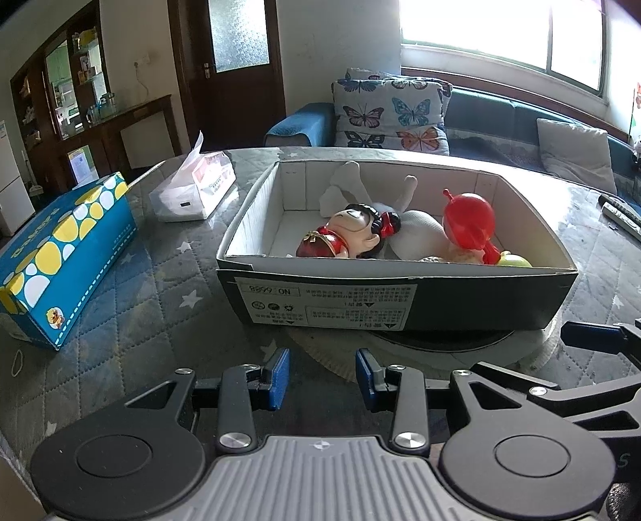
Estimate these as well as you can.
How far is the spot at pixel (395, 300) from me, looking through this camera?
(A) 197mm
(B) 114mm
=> A
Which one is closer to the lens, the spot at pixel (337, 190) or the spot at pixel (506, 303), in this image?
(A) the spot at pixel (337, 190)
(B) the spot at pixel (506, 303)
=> B
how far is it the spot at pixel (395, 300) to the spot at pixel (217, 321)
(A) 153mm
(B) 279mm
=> A
